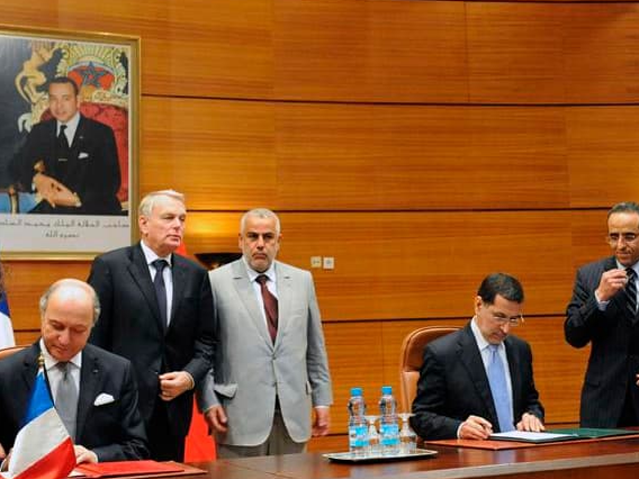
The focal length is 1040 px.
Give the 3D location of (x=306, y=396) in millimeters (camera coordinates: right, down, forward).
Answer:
(-51, 611, 4056)

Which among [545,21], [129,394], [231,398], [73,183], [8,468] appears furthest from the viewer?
[545,21]

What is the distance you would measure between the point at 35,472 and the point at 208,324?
5.47 feet

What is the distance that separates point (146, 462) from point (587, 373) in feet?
6.90

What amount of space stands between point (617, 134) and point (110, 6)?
3113 mm

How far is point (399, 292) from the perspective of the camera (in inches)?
238

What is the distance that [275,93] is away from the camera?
19.4 feet

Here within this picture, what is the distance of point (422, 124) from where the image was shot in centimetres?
618

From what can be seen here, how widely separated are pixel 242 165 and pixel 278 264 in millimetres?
1750

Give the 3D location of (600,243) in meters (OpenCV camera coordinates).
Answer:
(1.69, 0.02, 6.34)

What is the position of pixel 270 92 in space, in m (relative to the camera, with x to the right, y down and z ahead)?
(-0.28, -0.83, 5.91)

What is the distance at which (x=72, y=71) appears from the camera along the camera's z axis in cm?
545

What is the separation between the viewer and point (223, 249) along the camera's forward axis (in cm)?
572

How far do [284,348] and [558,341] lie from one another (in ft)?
8.92

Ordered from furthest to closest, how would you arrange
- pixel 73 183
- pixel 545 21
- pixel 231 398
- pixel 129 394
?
pixel 545 21, pixel 73 183, pixel 231 398, pixel 129 394

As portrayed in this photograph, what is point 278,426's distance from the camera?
3.99 metres

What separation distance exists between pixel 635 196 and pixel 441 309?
1409 millimetres

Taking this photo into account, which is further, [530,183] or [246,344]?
[530,183]

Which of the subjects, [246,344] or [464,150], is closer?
[246,344]

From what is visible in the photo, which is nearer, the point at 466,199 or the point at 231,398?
the point at 231,398

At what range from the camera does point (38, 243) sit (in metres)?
5.31

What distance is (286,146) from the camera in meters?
5.92

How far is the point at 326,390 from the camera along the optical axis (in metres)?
4.17
